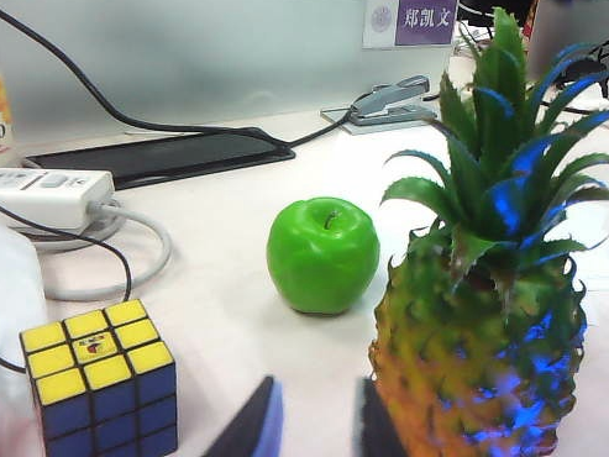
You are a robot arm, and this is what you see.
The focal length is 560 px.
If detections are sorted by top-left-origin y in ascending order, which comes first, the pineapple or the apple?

The apple

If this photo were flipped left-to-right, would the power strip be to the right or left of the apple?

Right

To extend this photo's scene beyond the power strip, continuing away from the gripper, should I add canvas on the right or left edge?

Left

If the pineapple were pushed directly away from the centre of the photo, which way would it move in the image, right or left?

Right

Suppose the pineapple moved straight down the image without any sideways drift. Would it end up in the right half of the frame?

Yes

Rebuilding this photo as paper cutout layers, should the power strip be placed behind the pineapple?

Yes

